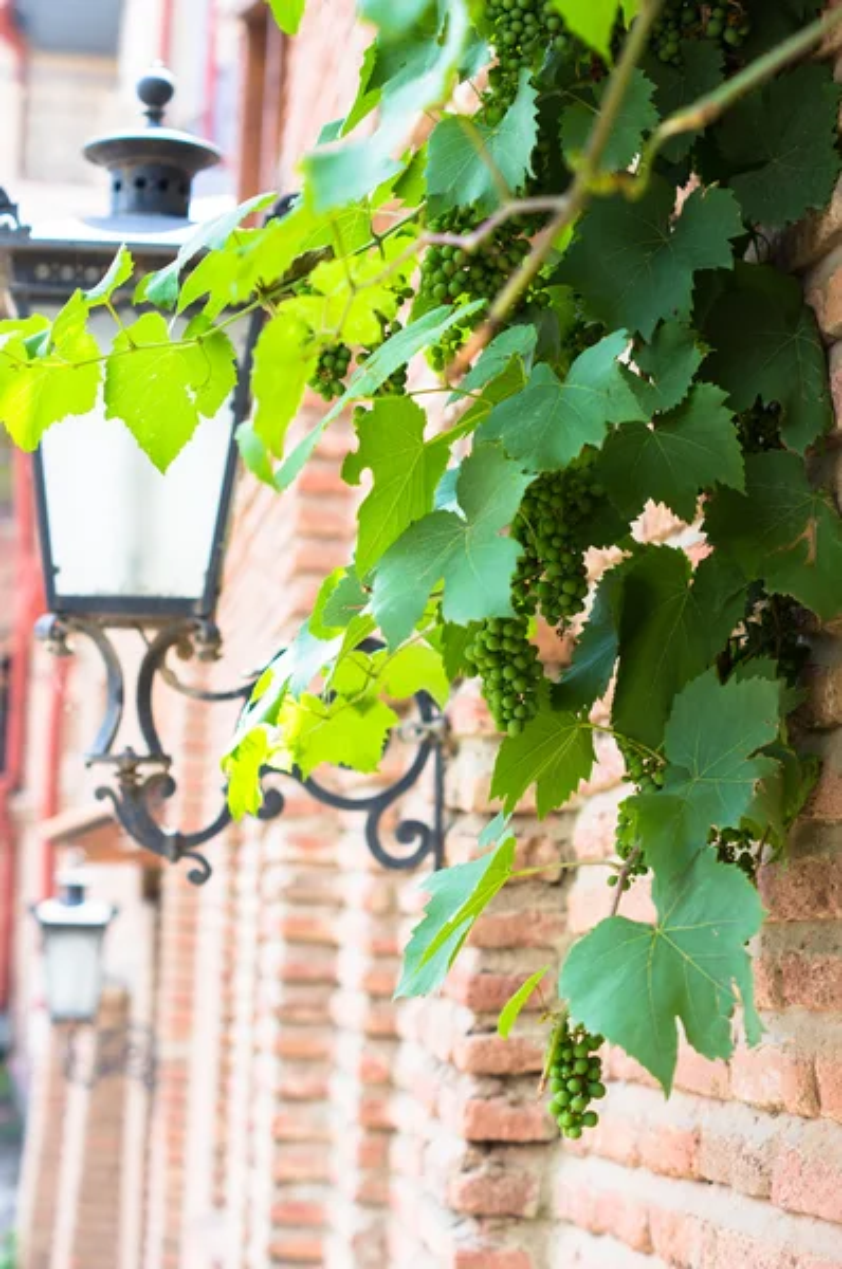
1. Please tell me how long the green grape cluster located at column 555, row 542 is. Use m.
I make the green grape cluster located at column 555, row 542 about 0.13m.
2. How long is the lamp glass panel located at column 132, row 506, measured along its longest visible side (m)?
Somewhere around 0.34m.
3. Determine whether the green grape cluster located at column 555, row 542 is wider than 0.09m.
No
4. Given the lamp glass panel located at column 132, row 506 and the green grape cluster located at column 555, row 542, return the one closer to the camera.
The green grape cluster sits closer.
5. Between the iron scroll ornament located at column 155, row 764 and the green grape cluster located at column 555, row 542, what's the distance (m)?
It's about 1.05m.
